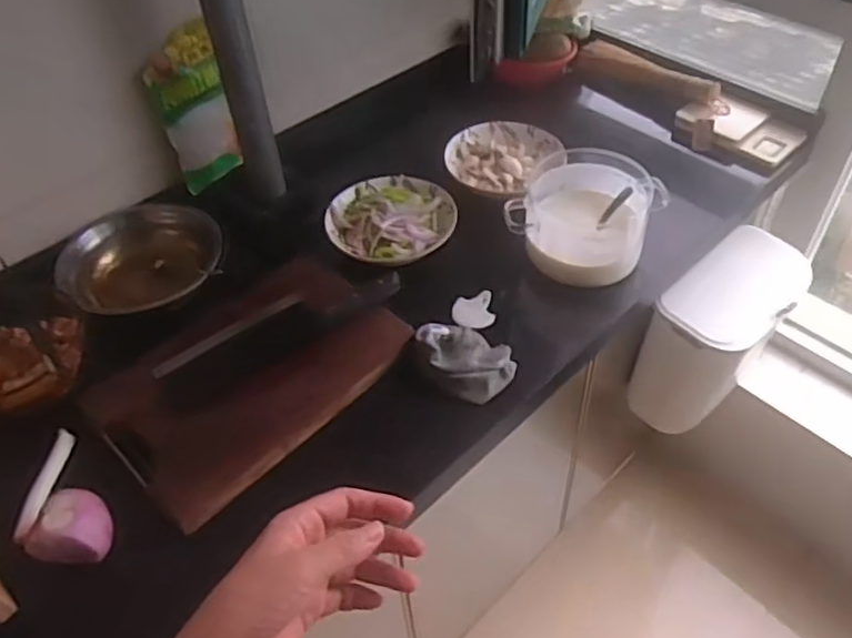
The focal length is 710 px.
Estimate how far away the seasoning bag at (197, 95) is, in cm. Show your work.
Opposite edges: (168, 34), (217, 182)
Actual span ≈ 21.5 cm
Apparent span = √((217 - 168)² + (182 - 34)²) = 156 px
Distance = focal length × actual span / apparent span = 710 × 21.5 / 156 = 97.9 cm
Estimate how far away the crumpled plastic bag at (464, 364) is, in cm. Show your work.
Opposite edges: (414, 335), (510, 383)
Actual span ≈ 12.4 cm
Apparent span = √((510 - 414)² + (383 - 335)²) = 107 px
Distance = focal length × actual span / apparent span = 710 × 12.4 / 107 = 82.3 cm
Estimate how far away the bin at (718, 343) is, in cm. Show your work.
Opposite edges: (780, 238), (639, 420)
Actual span ≈ 35.6 cm
Apparent span = √((780 - 639)² + (420 - 238)²) = 230 px
Distance = focal length × actual span / apparent span = 710 × 35.6 / 230 = 109.9 cm
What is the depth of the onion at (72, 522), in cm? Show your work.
Opposite edges: (20, 539), (113, 539)
Actual span ≈ 8.8 cm
Apparent span = 113 - 20 = 93 px
Distance = focal length × actual span / apparent span = 710 × 8.8 / 93 = 67.2 cm
